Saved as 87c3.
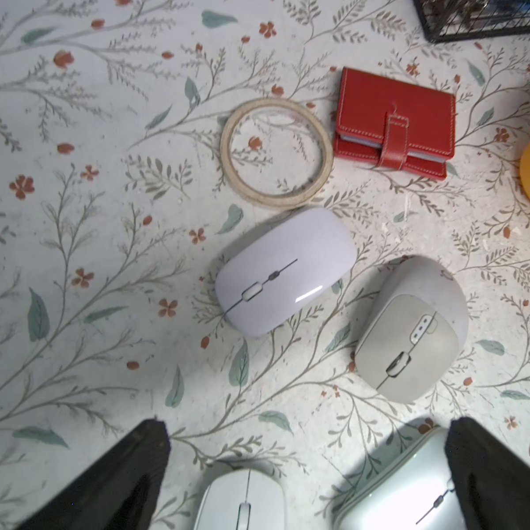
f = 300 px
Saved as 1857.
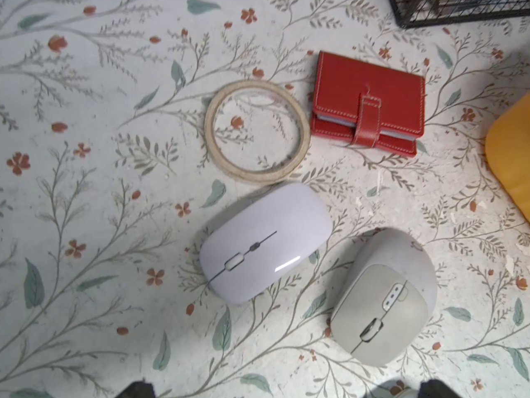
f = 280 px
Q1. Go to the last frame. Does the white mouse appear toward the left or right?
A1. right

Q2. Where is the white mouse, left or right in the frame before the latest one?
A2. right

